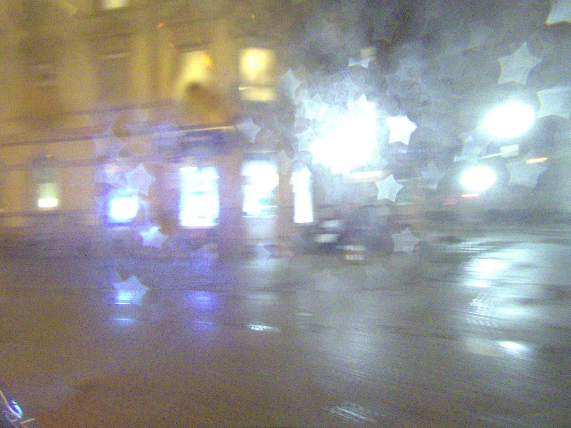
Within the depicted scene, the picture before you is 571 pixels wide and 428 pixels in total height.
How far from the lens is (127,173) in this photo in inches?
554

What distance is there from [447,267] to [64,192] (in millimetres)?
13920

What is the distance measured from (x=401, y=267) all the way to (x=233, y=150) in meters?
6.81

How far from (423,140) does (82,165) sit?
1231 centimetres

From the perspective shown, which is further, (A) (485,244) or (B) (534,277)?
(A) (485,244)

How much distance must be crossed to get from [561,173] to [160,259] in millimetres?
55196

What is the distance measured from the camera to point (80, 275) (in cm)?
978

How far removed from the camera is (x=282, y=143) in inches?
504

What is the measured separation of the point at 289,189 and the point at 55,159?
9.40 metres

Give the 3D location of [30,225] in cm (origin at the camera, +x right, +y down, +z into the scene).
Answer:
(-1030, 45, 1425)

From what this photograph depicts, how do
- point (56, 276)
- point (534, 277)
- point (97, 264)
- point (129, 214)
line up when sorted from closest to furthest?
point (534, 277), point (56, 276), point (97, 264), point (129, 214)

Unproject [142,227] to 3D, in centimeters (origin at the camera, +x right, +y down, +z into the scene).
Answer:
(-527, 47, 1310)

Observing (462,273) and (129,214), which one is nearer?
(462,273)

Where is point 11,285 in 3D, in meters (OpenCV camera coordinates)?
(-6.75, 1.70, 8.69)

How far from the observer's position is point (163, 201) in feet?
42.0

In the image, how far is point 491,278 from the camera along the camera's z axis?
784cm

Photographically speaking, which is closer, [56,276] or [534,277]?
[534,277]

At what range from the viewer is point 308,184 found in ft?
49.0

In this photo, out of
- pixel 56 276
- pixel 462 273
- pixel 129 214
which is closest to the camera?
pixel 462 273

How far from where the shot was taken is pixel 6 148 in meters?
14.5

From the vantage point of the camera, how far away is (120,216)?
45.3 ft

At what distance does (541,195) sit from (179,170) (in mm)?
56916

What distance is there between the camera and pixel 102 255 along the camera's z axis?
13385 mm
